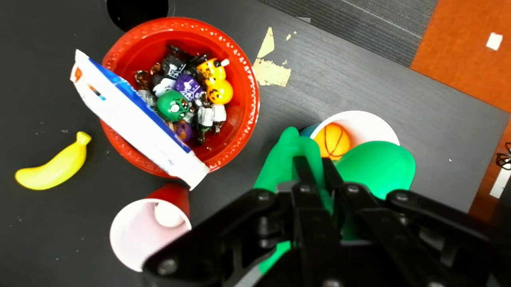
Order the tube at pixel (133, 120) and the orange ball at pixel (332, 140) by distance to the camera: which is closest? the tube
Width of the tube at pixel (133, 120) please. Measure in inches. about 1.7 inches
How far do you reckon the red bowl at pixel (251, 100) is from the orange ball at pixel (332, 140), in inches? about 4.2 inches
